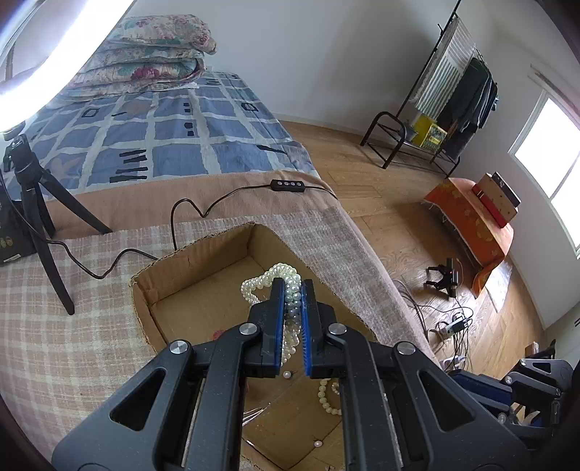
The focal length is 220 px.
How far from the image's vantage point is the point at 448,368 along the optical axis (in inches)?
24.56

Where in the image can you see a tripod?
(36, 225)

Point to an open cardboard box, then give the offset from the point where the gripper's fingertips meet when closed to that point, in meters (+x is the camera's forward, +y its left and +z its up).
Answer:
(202,250), offset (0.097, 0.095, 0.011)

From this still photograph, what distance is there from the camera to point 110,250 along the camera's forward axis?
0.732 ft

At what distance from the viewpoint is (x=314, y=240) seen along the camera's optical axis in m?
0.36

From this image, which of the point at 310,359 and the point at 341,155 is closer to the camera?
the point at 310,359

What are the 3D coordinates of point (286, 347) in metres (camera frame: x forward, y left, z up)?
(0.106, 0.003, -0.062)

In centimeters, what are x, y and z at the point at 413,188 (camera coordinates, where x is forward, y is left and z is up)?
(154.9, -96.2, 31.7)

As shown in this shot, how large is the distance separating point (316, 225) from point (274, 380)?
25.6 centimetres

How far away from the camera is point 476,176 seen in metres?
1.96

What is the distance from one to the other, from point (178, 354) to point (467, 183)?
1.97m

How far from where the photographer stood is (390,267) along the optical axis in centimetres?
87.6

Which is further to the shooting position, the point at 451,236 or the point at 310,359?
the point at 451,236

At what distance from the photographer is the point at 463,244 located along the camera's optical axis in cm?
121.0

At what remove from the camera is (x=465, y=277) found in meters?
1.05

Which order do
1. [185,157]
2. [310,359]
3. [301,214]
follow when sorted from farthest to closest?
1. [185,157]
2. [301,214]
3. [310,359]

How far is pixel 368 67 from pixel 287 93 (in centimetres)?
71.2

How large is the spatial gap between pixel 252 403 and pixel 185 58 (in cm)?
97.4

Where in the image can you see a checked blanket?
[65,326]

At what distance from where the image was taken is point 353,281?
32.4 centimetres
